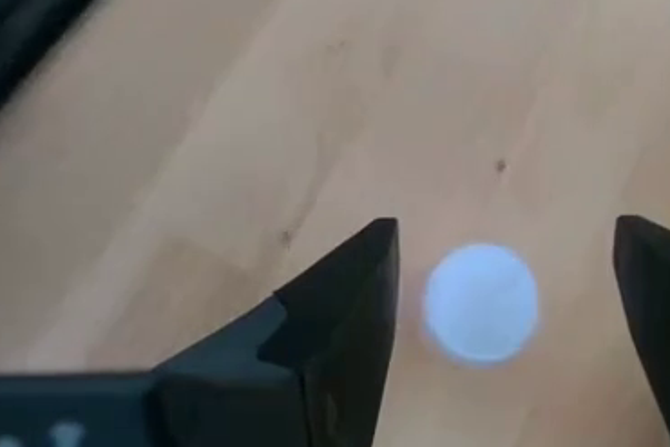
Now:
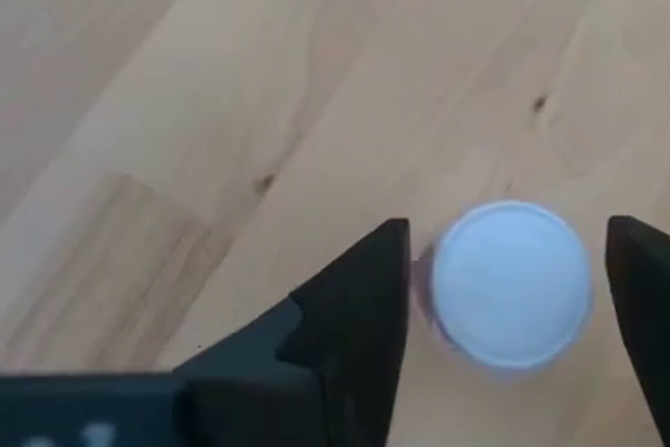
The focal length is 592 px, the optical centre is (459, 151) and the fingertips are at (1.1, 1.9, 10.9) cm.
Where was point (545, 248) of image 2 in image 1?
[507, 277]
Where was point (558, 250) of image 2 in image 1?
[517, 279]
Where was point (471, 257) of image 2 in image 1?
[450, 284]
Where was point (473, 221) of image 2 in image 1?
[452, 260]
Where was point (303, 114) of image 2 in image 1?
[315, 182]
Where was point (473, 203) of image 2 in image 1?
[452, 247]
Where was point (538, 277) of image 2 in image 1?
[498, 298]
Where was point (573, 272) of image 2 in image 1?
[521, 293]
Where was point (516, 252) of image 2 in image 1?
[483, 281]
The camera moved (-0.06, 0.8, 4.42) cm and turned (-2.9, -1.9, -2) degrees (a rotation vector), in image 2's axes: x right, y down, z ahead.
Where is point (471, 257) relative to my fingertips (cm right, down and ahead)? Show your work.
Match in image 1: (450, 284)
Lens distortion: small
With the camera's turn undone = (450, 284) rotated by (2.9, 1.9, 2) degrees = (466, 253)
Shift in x = 466 - 471 = -5 px, too small to triangulate
Estimated depth ≈ 9.0 cm
Right of the camera = (x - centre x) * depth / focal length = (471 - 459) * 9.0 / 592 = 0.2 cm
Down from the camera = (y - centre y) * depth / focal length = (257 - 151) * 9.0 / 592 = 1.6 cm
Offset = (right, down, depth) - fingertips = (0.2, 1.6, 9.0) - (1.1, 1.9, 10.9) = (-0.9, -0.3, -1.9) cm
Between the fingers? yes
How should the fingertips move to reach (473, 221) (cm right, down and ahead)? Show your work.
Match in image 1: (452, 260)
Lens distortion: small
With the camera's turn undone = (452, 260) rotated by (2.9, 1.9, 2) degrees = (468, 229)
Shift in y = 229 - 221 = 8 px, too small to triangulate
Estimated depth ≈ 9.2 cm
Right of the camera = (x - centre x) * depth / focal length = (473 - 459) * 9.2 / 592 = 0.2 cm
Down from the camera = (y - centre y) * depth / focal length = (221 - 151) * 9.2 / 592 = 1.1 cm
Offset = (right, down, depth) - fingertips = (0.2, 1.1, 9.2) - (1.1, 1.9, 10.9) = (-0.9, -0.8, -1.7) cm
Between the fingers? maybe
